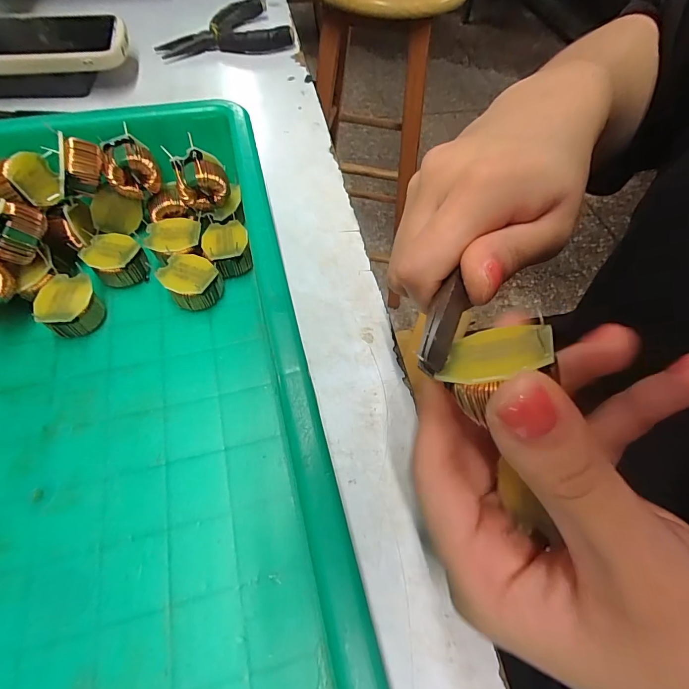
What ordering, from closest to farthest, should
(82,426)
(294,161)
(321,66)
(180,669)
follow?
(180,669) < (82,426) < (294,161) < (321,66)

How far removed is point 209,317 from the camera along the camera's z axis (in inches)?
8.45

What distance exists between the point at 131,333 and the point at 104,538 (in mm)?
101

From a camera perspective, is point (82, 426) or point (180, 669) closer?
point (180, 669)

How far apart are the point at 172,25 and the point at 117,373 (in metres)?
0.456

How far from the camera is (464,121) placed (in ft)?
5.575

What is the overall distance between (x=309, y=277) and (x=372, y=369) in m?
0.072

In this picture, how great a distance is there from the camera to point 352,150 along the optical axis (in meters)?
1.514

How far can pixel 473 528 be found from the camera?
116mm

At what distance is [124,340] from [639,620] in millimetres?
228

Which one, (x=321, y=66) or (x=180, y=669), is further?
(x=321, y=66)

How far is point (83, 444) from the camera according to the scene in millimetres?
177

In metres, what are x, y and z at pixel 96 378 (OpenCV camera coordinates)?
(-0.125, 0.017, 0.194)

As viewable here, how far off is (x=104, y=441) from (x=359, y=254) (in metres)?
0.173

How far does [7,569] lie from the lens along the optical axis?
0.152 m

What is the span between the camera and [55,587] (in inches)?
5.87

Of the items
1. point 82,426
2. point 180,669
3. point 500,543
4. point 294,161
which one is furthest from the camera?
point 294,161

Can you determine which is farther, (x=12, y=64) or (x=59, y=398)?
(x=12, y=64)

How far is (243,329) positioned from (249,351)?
15mm

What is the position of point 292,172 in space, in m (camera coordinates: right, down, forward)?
(-0.038, -0.128, 0.285)

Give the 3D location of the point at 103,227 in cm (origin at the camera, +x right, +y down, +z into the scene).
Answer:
(-14.6, -7.1, 23.3)

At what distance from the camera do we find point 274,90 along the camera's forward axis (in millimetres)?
350

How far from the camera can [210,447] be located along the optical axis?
0.179 metres
